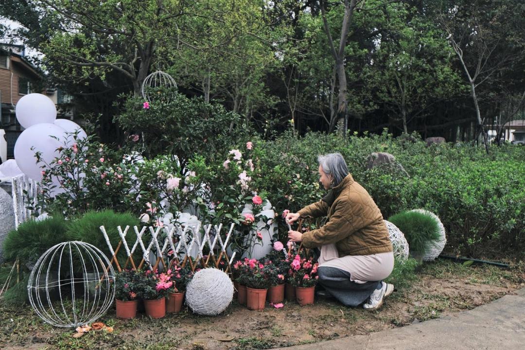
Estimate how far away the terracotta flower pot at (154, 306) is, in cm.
387.9
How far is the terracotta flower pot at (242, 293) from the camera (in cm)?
429.3
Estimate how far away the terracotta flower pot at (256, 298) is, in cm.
417.2
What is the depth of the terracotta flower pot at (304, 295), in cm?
433.2
